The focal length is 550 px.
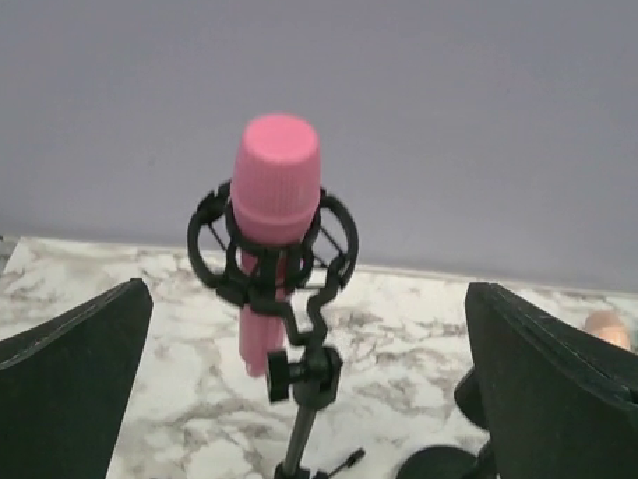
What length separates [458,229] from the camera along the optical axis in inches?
26.45

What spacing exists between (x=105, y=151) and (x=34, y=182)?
0.10m

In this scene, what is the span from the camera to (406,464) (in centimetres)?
52.8

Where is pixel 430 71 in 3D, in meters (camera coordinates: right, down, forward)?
(0.107, -0.160, 0.516)

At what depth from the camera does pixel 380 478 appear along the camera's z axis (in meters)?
0.53

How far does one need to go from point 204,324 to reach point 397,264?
259 mm

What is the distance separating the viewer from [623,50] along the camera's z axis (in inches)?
19.54

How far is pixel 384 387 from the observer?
595mm

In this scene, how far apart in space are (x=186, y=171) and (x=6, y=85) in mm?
188

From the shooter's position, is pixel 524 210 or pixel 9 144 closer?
pixel 9 144

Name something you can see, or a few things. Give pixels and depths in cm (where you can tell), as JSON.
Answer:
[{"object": "pink microphone", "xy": [272, 187], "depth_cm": 25.5}, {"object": "tripod stand", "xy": [292, 446]}]

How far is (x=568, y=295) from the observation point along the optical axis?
0.73m

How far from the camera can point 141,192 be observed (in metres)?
0.63

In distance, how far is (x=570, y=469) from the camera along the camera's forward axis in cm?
8.6

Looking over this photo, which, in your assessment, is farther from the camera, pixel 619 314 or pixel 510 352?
pixel 619 314

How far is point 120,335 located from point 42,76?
1.568 feet

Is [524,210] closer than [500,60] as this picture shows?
No

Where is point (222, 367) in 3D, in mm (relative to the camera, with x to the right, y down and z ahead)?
(-101, 135, 582)
